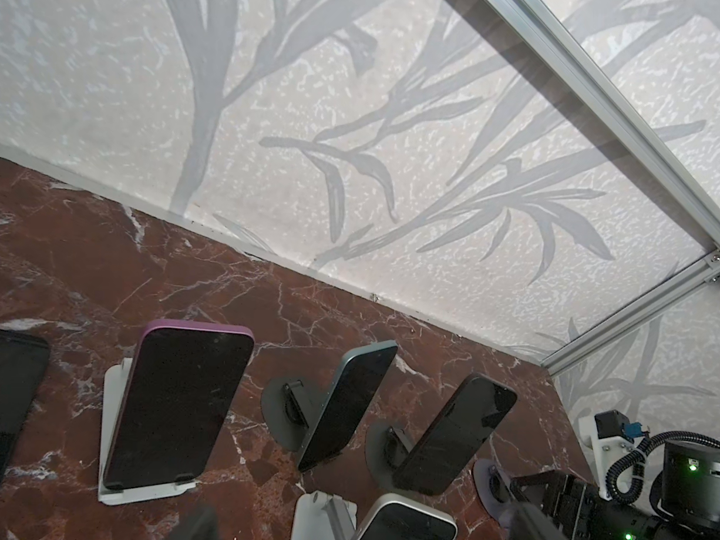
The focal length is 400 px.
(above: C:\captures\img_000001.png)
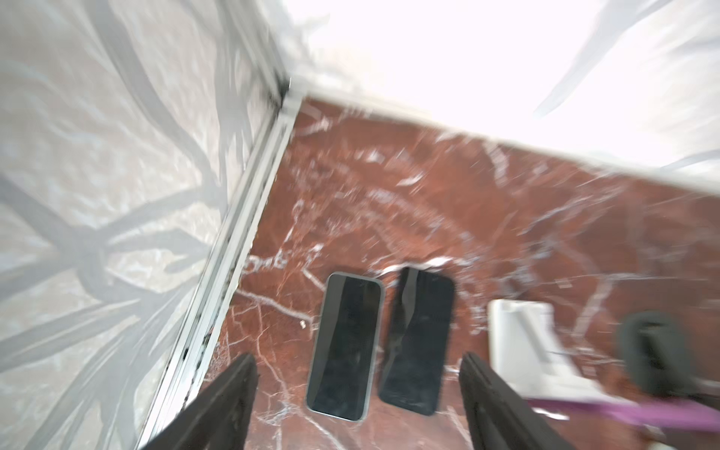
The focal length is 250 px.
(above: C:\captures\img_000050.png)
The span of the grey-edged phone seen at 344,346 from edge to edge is 7 cm.
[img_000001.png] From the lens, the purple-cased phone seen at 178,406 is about 28 cm away.
